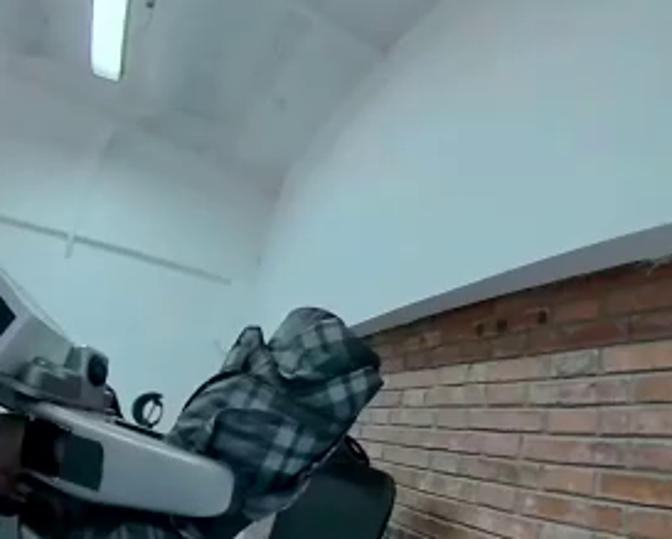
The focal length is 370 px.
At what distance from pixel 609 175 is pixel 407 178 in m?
0.799

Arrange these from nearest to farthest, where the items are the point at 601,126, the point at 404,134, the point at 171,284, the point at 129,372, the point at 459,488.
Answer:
the point at 601,126, the point at 459,488, the point at 404,134, the point at 129,372, the point at 171,284

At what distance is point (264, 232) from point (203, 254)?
56.9 cm

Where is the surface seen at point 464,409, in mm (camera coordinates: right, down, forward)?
(331, 370, 901)

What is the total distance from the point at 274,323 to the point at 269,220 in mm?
1421

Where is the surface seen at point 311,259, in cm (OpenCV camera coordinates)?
(-12.8, -5.1, 203.3)

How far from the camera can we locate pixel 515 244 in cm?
74.9

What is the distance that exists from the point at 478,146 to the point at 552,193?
363 mm

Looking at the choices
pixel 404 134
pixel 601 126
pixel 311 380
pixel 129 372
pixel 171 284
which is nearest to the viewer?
pixel 311 380

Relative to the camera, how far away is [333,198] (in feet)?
6.661

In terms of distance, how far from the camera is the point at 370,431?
1311 millimetres

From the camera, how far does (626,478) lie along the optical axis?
0.439 m

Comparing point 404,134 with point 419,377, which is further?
point 404,134

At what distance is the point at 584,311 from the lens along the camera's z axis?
0.669 meters

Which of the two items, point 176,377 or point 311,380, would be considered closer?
point 311,380

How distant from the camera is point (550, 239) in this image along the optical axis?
2.177ft

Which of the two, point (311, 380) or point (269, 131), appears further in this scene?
point (269, 131)

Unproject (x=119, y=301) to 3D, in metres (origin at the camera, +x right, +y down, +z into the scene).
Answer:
(-1.612, 0.167, 2.797)

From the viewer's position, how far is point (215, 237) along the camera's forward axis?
3.287m

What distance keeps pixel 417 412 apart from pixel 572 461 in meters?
0.577

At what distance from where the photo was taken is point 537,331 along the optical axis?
76.8cm

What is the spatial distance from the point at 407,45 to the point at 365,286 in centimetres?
144.0

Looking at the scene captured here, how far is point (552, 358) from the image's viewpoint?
0.699 meters
